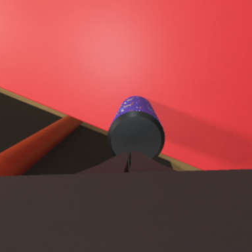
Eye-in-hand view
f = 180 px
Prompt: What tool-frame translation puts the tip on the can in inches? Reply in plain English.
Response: 0.1 in right, 0.7 in up and 0.9 in forward in the gripper frame.

